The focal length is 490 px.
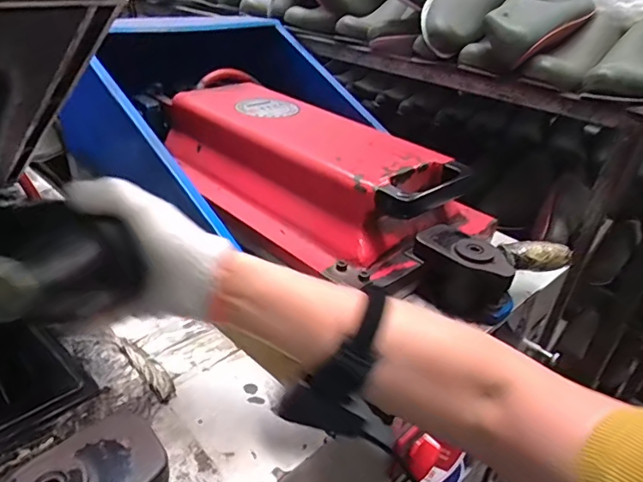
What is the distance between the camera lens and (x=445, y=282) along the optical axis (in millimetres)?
566

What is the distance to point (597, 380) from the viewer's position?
61.85 inches

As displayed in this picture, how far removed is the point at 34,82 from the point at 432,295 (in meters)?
0.447

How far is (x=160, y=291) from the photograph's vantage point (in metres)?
0.377

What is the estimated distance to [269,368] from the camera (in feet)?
1.552

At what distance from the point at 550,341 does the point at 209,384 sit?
3.061 ft

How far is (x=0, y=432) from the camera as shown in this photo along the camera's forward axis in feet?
1.300

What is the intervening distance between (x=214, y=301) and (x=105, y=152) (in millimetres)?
438

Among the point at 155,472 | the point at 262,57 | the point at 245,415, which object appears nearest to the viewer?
the point at 155,472

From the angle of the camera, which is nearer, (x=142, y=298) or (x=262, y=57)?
(x=142, y=298)

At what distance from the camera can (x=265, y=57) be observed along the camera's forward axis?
98.8cm

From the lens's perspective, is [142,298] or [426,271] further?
[426,271]

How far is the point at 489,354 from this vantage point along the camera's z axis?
0.363 m

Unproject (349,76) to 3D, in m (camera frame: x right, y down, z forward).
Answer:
(0.077, -0.448, 1.349)

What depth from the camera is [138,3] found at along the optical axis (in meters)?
1.229

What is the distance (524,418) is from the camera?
332 millimetres

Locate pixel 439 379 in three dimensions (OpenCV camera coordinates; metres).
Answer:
(0.083, 0.098, 0.351)

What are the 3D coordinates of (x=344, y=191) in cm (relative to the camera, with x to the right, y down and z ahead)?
(2.7, -5.6, 56.6)

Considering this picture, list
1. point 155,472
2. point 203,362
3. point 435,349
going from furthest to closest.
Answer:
point 203,362 > point 435,349 > point 155,472

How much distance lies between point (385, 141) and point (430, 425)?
0.405m

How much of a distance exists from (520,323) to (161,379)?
47.0 cm

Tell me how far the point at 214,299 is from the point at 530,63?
56.2cm
